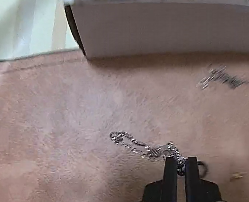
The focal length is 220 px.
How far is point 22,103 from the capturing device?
0.172 m

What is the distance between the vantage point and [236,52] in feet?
0.594

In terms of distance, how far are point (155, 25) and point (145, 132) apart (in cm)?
7.7

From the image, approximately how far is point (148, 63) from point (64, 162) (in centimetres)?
10.2

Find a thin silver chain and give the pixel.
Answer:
(141,144)

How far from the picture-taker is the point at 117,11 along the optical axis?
12.2cm

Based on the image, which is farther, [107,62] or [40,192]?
[107,62]

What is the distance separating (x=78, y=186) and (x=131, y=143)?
5.1 centimetres

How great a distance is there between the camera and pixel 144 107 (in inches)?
6.64

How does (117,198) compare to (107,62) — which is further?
(107,62)

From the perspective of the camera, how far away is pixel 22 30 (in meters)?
0.187

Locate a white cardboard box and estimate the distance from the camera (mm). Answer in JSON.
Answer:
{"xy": [177, 29], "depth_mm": 145}

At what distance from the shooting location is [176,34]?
0.151m

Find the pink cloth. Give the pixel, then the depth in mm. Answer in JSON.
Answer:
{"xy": [31, 149], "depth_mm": 161}

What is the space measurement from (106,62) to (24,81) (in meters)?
0.073

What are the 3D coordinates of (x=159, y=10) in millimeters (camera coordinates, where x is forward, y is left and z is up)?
(122, -18, 53)

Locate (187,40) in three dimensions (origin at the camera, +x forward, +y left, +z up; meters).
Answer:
(0.159, -0.046, 0.046)

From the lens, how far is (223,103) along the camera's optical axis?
168 millimetres

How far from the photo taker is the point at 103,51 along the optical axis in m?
0.169

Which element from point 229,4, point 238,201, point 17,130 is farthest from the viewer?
point 17,130
